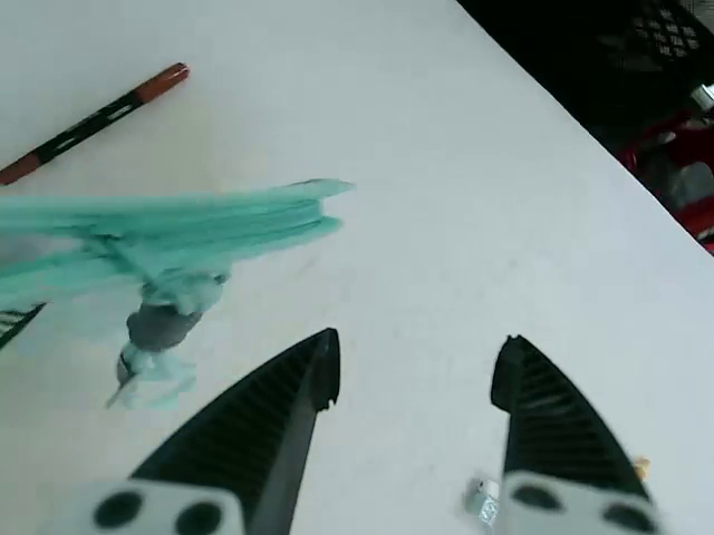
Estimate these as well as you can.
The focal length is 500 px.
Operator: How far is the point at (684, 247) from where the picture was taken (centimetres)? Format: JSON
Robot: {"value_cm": 44.7}
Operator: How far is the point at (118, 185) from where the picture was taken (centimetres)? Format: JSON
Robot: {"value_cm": 32.0}
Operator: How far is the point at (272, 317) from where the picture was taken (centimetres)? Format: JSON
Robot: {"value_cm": 32.9}
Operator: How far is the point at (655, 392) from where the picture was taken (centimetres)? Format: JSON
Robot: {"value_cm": 40.5}
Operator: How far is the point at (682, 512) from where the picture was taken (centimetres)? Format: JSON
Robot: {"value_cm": 38.8}
